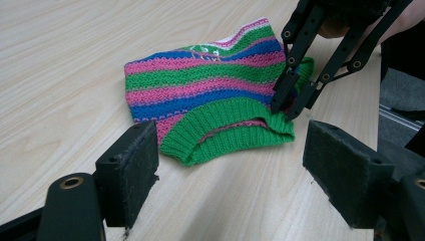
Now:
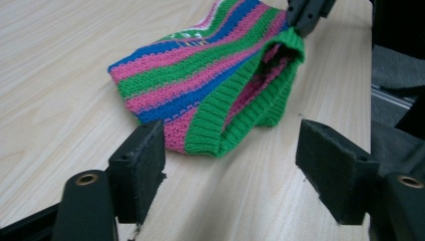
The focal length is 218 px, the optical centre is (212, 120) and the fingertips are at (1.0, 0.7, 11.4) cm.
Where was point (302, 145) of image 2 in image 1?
[310, 146]
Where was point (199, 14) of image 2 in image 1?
[219, 30]
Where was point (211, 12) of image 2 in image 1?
[237, 36]
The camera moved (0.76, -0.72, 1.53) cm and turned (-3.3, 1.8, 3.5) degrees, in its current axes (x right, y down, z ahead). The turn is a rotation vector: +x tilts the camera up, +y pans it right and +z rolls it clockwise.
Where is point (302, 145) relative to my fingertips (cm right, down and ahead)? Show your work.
Same point in image 1: (310, 146)
Lens distortion: small
Without the rotation = (310, 146) rotated by (3.3, -1.8, -3.5) degrees = (302, 127)
Shift in y = 127 - 145 = -18 px
Pixels from centre = 127 - 120 = 7 px
Depth = (focal length * move down - pixels from centre * move ahead) / shift = (218 * (-0.72) - 7 * 1.53) / (-18) = (-156.96 - 10.71) / (-18) = -167.67 / (-18) = 9.3 cm
Right of the camera = (x - centre x) * depth / focal length = (302 - 212) * 9.3 / 218 = 3.8 cm
Down from the camera = (y - centre y) * depth / focal length = (145 - 120) * 9.3 / 218 = 1.1 cm
Offset = (right, down, depth) - fingertips = (3.8, 1.1, 9.3) - (1.0, 0.7, 11.4) = (2.8, 0.4, -2.1) cm
Is that point where the fingertips would close? maybe
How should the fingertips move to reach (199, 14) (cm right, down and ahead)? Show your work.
Same point in image 1: (219, 30)
Lens distortion: small
Without the rotation = (219, 30) rotated by (3.3, -1.8, -3.5) degrees = (206, 15)
Shift in x = 206 - 199 = 7 px, too small to triangulate
Estimated depth ≈ 27.4 cm
Right of the camera = (x - centre x) * depth / focal length = (199 - 212) * 27.4 / 218 = -1.6 cm
Down from the camera = (y - centre y) * depth / focal length = (14 - 120) * 27.4 / 218 = -13.3 cm
Offset = (right, down, depth) - fingertips = (-1.6, -13.3, 27.4) - (1.0, 0.7, 11.4) = (-2.6, -14.0, 16.0) cm
Is that point where the fingertips would close? no
